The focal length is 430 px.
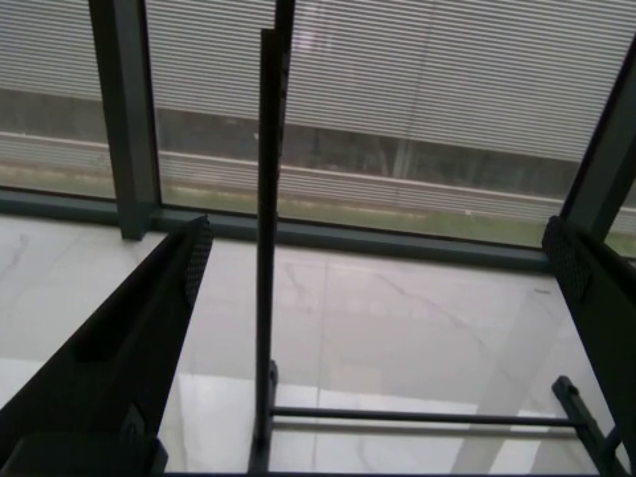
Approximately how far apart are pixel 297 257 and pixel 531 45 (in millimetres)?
937

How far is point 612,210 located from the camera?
1293 mm

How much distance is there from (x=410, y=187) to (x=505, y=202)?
1.109ft

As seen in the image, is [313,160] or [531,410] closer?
[531,410]

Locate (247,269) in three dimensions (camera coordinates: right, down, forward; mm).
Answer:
(-211, 94, 1311)

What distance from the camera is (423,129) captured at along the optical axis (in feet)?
4.403

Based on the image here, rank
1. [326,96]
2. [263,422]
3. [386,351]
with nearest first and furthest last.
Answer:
[263,422] → [386,351] → [326,96]

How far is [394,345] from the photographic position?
1.112m

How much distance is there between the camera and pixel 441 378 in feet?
3.385

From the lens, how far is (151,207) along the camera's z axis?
1.405 meters

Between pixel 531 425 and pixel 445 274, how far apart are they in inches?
22.57

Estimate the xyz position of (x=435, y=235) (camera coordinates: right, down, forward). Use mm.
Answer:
(415, -11, 1517)

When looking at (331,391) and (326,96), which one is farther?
(326,96)

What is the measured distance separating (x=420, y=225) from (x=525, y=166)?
39.3cm

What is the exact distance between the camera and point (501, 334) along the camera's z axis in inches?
46.98

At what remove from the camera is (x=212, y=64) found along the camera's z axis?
127.3 cm

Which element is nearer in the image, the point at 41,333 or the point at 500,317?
the point at 41,333

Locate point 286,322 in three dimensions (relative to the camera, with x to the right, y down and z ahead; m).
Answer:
(-0.081, 0.221, 1.142)

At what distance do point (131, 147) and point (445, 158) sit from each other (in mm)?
946

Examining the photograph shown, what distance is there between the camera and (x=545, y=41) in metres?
1.208

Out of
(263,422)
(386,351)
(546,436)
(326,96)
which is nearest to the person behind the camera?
(263,422)

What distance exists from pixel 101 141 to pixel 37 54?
0.897 feet

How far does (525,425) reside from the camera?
3.015 ft
